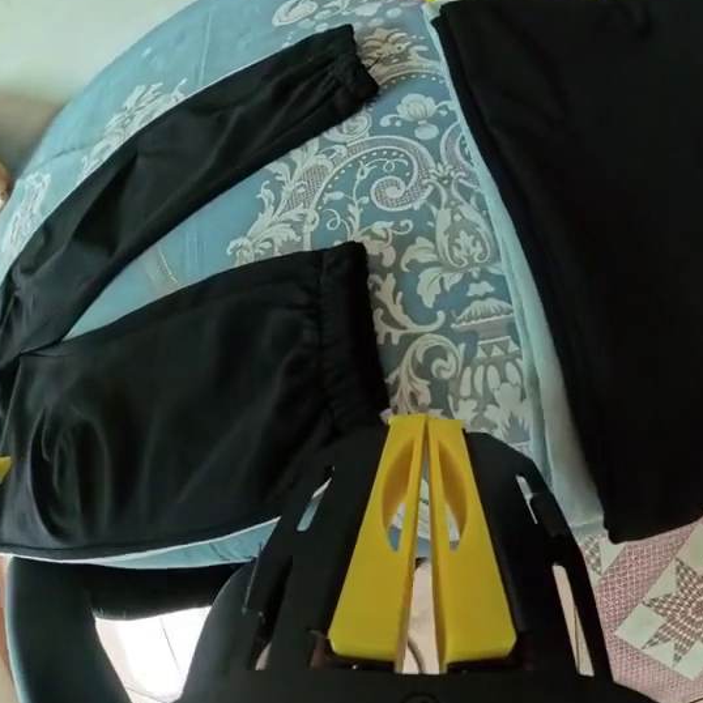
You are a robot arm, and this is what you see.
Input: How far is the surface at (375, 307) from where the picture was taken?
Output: 22.8 centimetres
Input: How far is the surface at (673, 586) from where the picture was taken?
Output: 42.7 centimetres
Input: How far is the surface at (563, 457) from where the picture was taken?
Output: 13.6 centimetres
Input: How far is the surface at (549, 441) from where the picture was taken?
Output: 14.1 centimetres
